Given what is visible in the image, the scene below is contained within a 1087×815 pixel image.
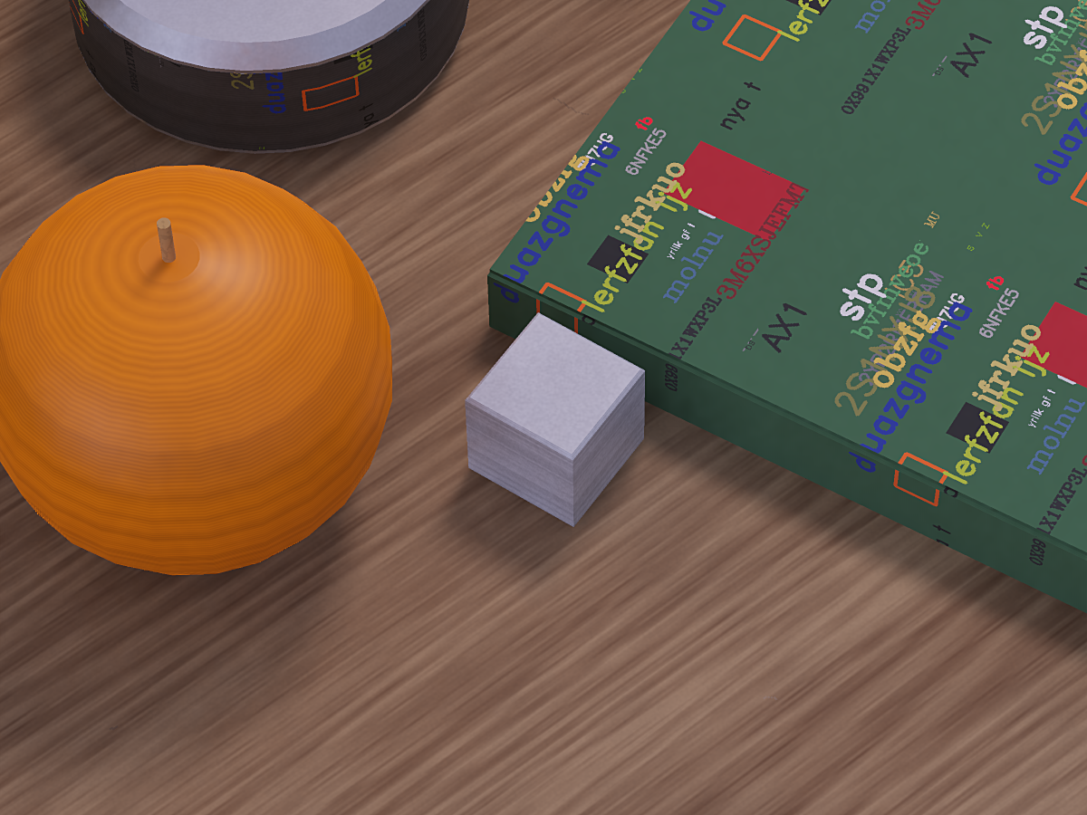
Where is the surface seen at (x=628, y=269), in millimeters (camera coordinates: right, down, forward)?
(17, -27, 740)

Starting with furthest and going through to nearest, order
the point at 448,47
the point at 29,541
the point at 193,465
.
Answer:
the point at 448,47, the point at 29,541, the point at 193,465

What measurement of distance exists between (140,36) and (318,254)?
93mm

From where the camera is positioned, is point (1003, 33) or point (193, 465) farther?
point (1003, 33)

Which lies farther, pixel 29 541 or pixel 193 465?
pixel 29 541

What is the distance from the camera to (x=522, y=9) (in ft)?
2.634

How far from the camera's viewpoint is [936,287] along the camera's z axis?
0.737 metres

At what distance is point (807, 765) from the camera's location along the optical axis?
69.8 centimetres

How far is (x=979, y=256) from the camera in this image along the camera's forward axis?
741mm

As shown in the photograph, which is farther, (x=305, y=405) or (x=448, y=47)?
(x=448, y=47)

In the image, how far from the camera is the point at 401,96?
779 millimetres

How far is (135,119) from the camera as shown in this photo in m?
0.787

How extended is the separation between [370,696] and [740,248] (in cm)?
11.8

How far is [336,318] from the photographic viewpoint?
0.684m

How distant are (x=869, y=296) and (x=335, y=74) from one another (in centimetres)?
11.8

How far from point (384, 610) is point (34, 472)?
2.99 inches

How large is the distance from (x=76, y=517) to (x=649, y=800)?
118mm

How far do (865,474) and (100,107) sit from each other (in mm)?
186

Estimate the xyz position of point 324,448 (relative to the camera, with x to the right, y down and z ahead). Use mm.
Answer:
(-40, 8, 684)

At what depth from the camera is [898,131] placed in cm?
75.9

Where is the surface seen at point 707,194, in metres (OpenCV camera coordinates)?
(0.033, -0.043, 0.751)

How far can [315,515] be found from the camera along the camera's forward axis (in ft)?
2.277

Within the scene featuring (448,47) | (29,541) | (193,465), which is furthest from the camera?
(448,47)
